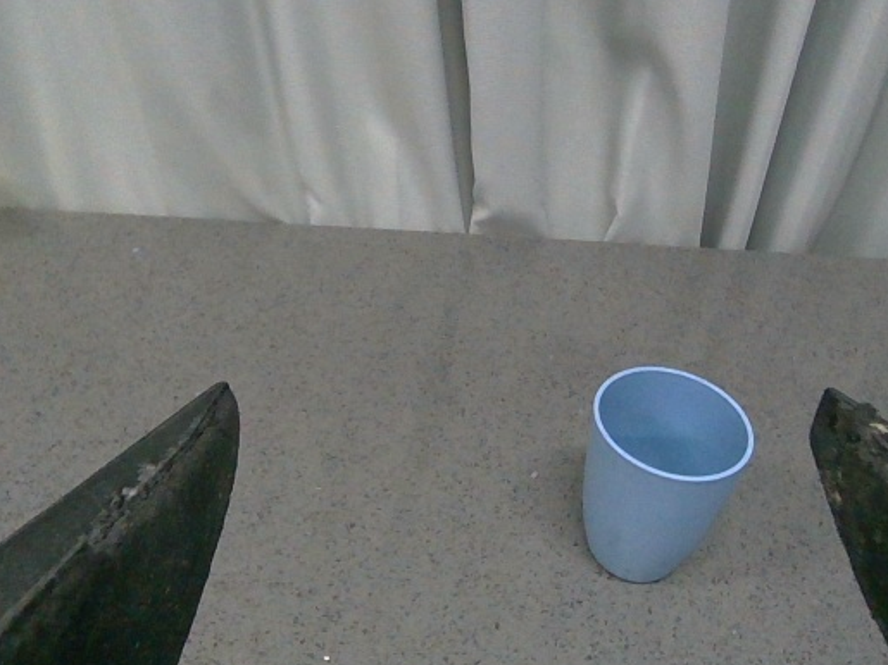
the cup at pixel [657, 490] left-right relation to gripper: right
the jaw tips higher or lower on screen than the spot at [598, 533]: higher
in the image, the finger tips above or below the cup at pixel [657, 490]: above
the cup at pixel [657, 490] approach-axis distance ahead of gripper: 6in
